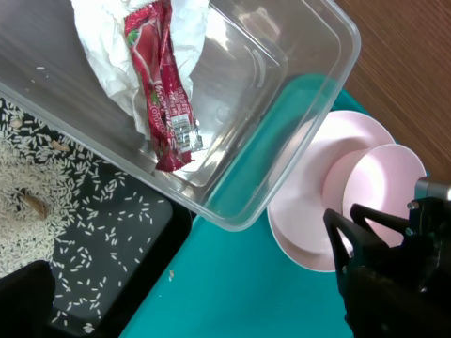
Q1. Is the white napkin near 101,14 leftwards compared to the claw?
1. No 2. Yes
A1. 2.

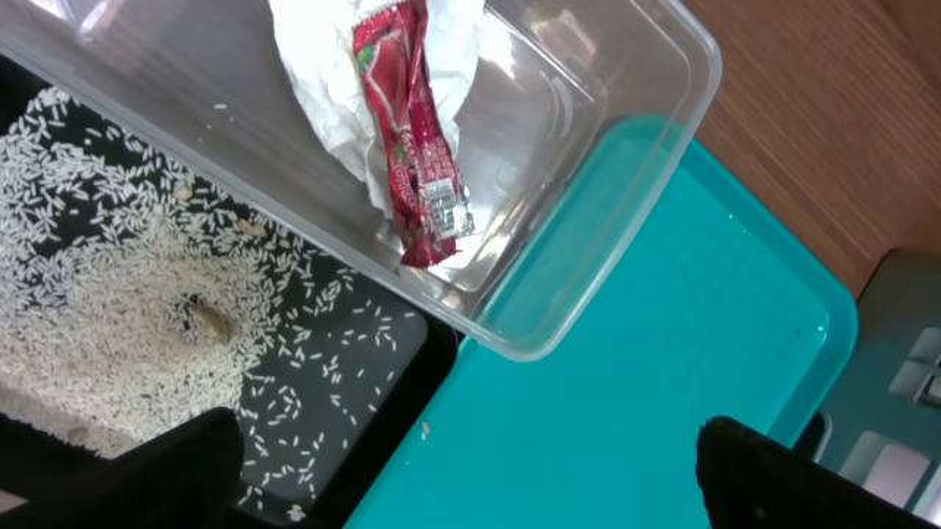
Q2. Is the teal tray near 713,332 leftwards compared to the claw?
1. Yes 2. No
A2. 2.

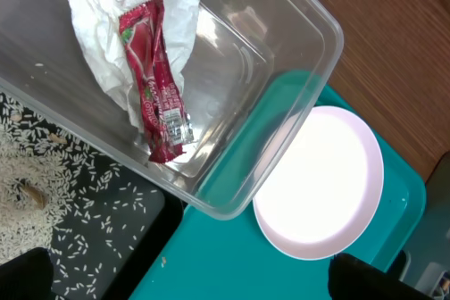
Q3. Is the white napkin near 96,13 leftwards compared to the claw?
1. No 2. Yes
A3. 2.

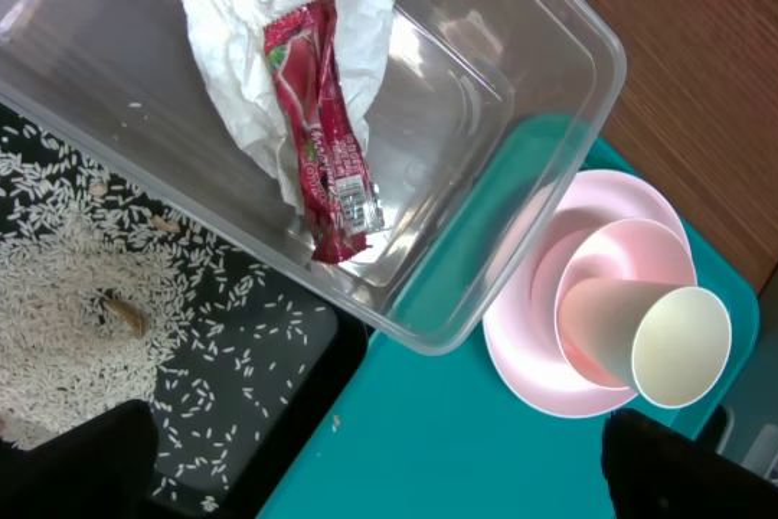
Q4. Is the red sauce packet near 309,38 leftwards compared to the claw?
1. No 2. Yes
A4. 2.

